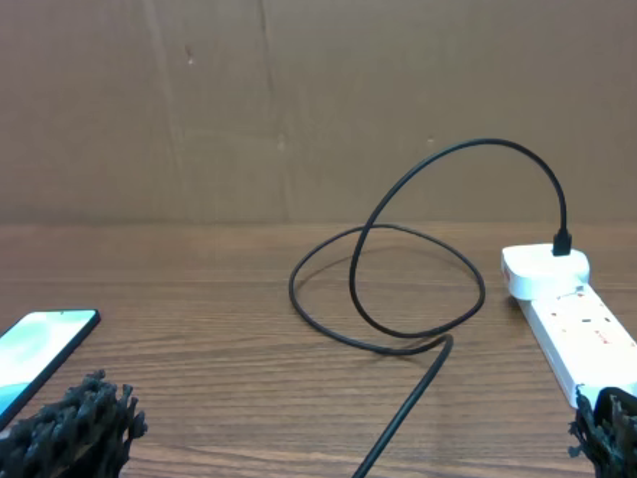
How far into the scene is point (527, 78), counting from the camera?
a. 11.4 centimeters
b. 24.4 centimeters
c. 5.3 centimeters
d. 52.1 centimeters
d
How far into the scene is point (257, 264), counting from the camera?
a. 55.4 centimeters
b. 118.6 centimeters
a
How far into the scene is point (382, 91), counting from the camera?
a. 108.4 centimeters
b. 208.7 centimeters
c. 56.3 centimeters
c
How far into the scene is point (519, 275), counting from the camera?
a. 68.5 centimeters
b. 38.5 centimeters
b
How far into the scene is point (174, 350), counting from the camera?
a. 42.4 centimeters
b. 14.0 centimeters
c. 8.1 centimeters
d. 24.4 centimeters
a
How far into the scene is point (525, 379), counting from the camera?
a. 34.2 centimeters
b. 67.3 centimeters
a
